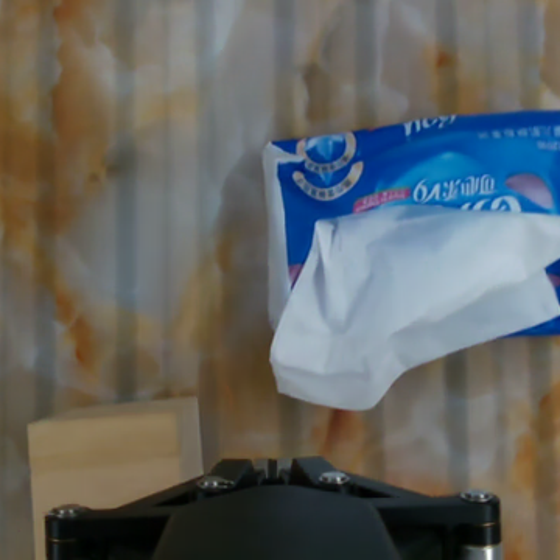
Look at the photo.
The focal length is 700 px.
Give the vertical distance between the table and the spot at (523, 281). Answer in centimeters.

4.7 centimetres

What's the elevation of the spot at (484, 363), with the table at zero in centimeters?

0.0 centimetres

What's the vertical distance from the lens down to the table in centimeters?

34.3 centimetres

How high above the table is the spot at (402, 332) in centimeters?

5.1 centimetres

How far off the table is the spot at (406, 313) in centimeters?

5.5 centimetres

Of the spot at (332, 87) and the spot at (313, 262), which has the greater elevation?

the spot at (313, 262)

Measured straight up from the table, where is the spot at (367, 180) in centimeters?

5.8 centimetres

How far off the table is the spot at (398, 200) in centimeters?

6.0 centimetres

